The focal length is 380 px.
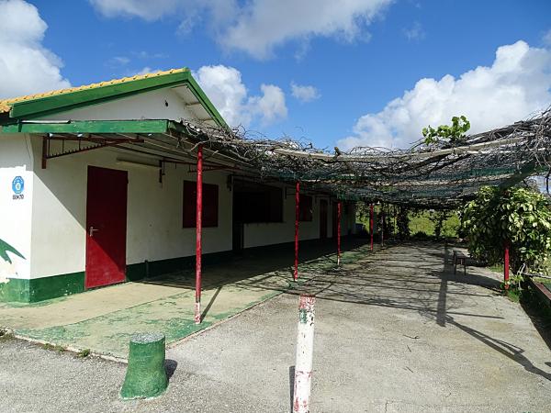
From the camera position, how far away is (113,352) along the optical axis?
12.9 ft

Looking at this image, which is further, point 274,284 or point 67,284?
point 274,284

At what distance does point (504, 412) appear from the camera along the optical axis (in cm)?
301

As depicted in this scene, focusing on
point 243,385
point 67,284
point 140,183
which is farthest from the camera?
point 140,183

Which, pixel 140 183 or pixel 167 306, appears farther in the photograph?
pixel 140 183

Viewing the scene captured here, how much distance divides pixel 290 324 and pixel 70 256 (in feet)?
12.9

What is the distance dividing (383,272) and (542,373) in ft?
21.0

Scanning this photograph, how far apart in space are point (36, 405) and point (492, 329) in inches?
214

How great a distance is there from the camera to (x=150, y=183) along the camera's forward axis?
26.6 ft

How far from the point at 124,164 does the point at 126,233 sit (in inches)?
53.6

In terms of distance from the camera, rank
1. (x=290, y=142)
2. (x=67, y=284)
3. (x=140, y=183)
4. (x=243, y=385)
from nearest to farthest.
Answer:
(x=243, y=385), (x=290, y=142), (x=67, y=284), (x=140, y=183)

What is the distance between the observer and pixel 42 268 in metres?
5.88

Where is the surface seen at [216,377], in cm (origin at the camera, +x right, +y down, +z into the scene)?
(-56, 161, 352)

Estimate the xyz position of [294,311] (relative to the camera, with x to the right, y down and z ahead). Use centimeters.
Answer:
(29, 163, 583)

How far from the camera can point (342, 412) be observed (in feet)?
9.71

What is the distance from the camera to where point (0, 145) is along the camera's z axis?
5.92 metres

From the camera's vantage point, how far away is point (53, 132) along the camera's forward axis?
202 inches

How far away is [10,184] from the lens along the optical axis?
5816 millimetres

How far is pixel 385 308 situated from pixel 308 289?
1.83 metres

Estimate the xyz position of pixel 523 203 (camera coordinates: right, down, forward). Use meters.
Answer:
(4.97, -0.06, 7.52)

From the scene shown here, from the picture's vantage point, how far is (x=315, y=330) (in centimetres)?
493

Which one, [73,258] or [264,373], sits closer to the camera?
[264,373]

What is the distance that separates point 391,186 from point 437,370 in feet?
21.5
